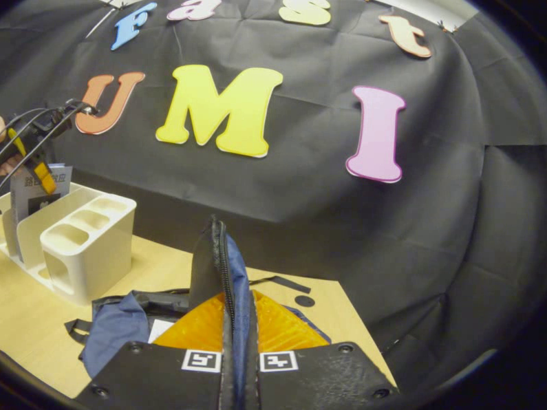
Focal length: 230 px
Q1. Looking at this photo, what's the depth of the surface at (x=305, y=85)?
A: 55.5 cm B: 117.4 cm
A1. A: 55.5 cm

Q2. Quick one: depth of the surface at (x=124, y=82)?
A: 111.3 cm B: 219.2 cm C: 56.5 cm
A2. C: 56.5 cm

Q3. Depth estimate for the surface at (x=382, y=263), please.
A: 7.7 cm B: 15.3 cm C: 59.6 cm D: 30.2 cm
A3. C: 59.6 cm

